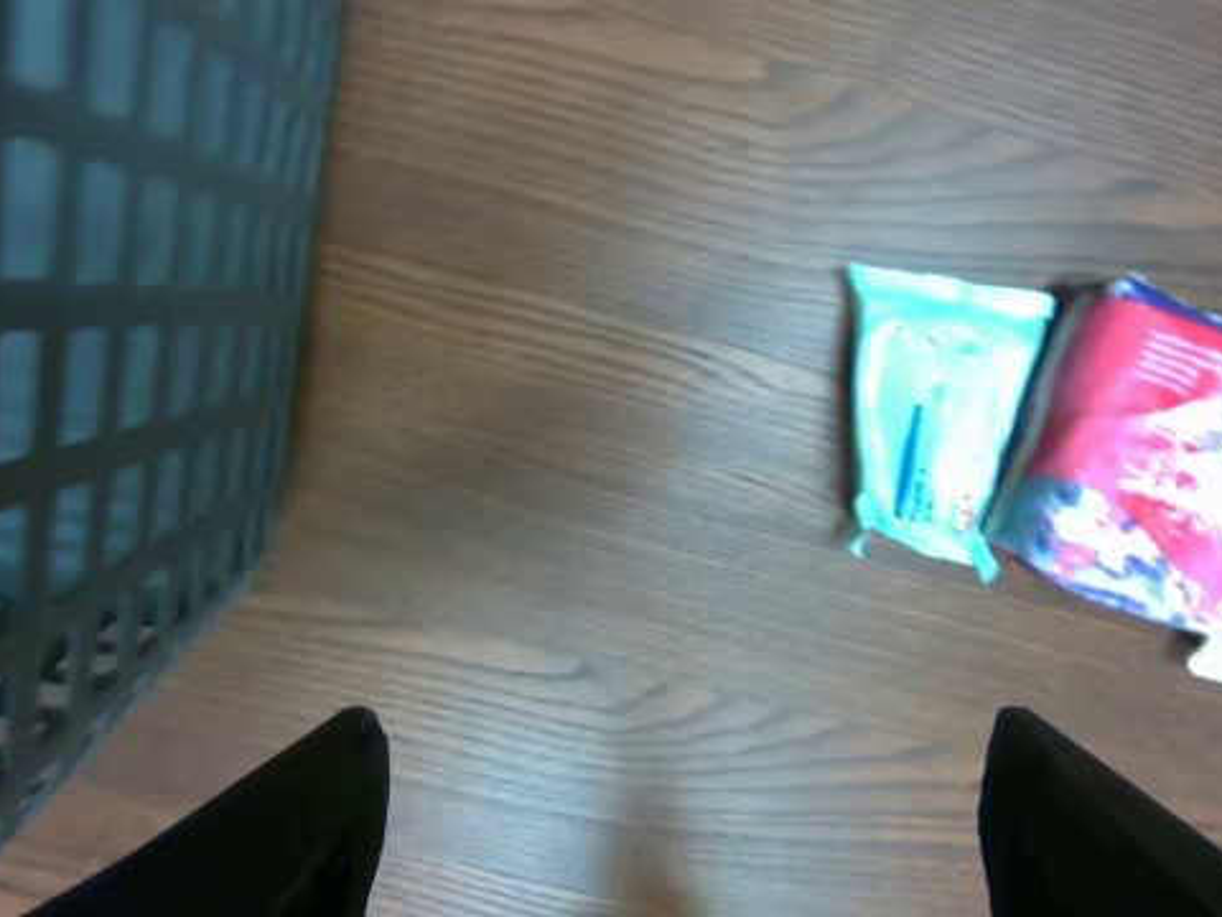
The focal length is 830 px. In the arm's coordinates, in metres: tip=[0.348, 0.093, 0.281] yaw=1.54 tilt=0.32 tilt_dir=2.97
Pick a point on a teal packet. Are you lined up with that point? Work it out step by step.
Teal packet: at (953, 332)
Where the gripper would land: (640, 446)
Error right in the image ≈ 0.131 m
Error up in the image ≈ 0.053 m
Image right, in the arm's axes = (cos(yaw), sin(yaw)) = (cos(1.54), sin(1.54)) = (0.031, 1.000)
Image up, in the arm's axes = (-sin(yaw), cos(yaw)) = (-1.000, 0.031)
Move = error right × image right + error up × image up = 0.131 × (0.031, 1.000) + 0.053 × (-1.000, 0.031) = (-0.049, 0.133) m
Goal = tip + move = (0.348, 0.093) + (-0.049, 0.133) = (0.299, 0.226) m
Length of the move = √((-0.049)² + 0.133²) = 0.142 m
Lined up (within 0.02 m)? 0.142 ≥ 0.02, so no
